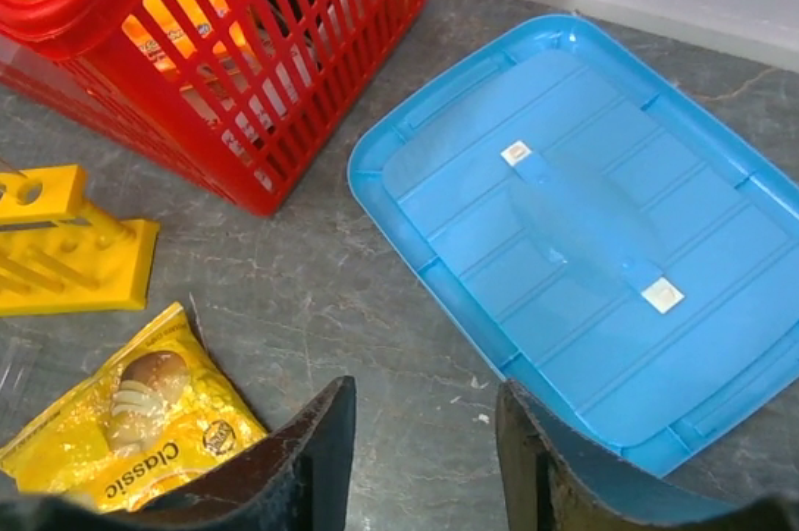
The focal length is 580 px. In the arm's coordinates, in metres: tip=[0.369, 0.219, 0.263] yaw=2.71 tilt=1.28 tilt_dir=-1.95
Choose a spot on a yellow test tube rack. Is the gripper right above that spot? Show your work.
Yellow test tube rack: at (84, 261)
Spot straight below the gripper: (490, 491)
Offset right in the picture ≈ -0.325 m
Offset up in the picture ≈ 0.189 m
Picture right, in the arm's axes = (cos(yaw), sin(yaw)) = (cos(2.71), sin(2.71)) = (-0.908, 0.418)
Picture up, in the arm's axes = (-sin(yaw), cos(yaw)) = (-0.418, -0.908)
Move = offset right · picture right + offset up · picture up = -0.325 · (-0.908, 0.418) + 0.189 · (-0.418, -0.908) = (0.216, -0.307) m
Target = tip + move = (0.369, 0.219) + (0.216, -0.307) = (0.585, -0.088) m
Length of the move = √(0.216² + (-0.307)²) = 0.375 m
Lined up (within 0.02 m)? 0.375 ≥ 0.02, so no
